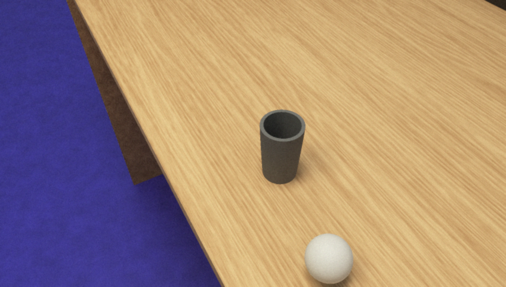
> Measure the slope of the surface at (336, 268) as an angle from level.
50 deg
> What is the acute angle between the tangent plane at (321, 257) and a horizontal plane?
36 deg
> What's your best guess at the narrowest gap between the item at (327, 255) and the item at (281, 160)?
10.8cm
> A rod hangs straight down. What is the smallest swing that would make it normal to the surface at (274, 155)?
87 deg
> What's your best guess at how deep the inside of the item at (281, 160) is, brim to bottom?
9.3cm
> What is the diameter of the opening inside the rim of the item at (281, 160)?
5.1cm
